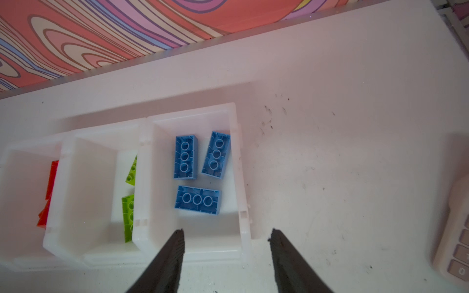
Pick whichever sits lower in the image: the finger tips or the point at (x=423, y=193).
The finger tips
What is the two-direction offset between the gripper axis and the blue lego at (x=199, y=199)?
4cm to the left, 9cm down
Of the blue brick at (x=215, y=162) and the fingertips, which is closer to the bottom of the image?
The fingertips
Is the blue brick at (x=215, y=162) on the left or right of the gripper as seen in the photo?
Left
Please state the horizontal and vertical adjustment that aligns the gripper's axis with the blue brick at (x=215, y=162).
1cm to the left, 5cm down
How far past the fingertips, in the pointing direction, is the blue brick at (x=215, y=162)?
15cm
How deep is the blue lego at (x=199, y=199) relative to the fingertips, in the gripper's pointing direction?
12cm
